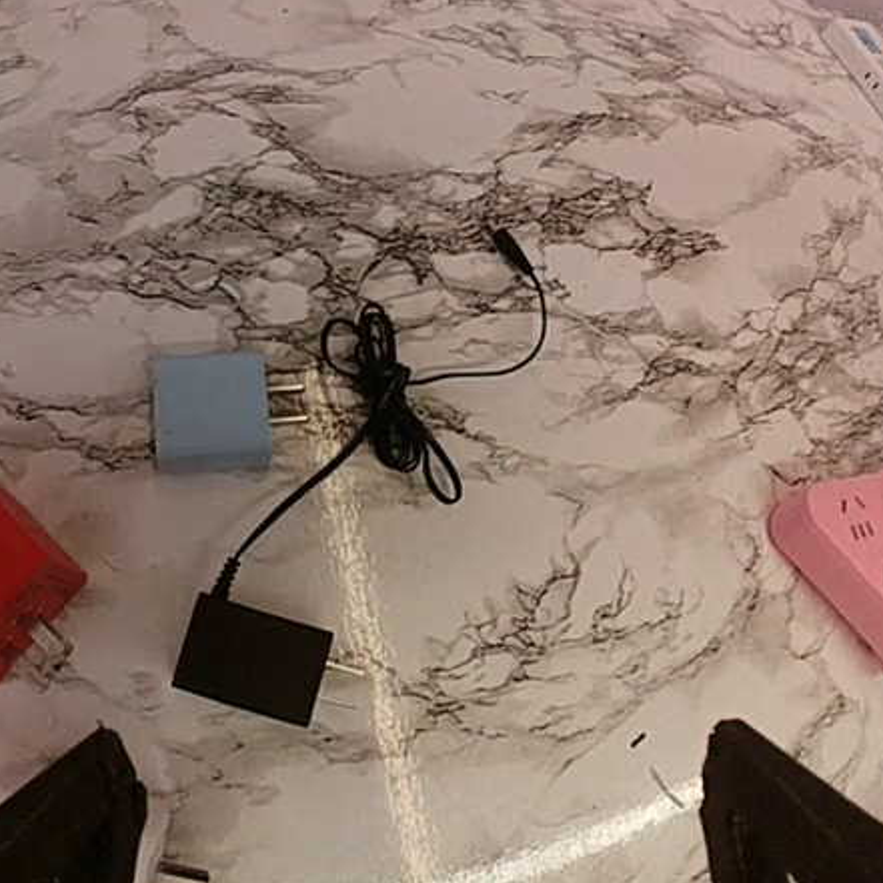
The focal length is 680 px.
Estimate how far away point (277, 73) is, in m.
0.33
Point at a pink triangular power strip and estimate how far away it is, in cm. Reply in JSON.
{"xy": [877, 539], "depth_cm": 27.8}
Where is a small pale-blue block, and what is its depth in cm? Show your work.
Location: (211, 397)
Edges: (211, 355), (214, 470)
Span in the image = √((214 − 211)² + (470 − 355)²) = 115 px
True span ≈ 4.2 cm
Depth = focal length × true span / span in the image = 680 × 4.2 / 115 = 24.8 cm
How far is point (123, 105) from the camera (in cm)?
30.0
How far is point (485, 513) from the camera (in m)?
0.28
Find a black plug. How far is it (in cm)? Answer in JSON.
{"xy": [251, 659], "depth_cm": 21.4}
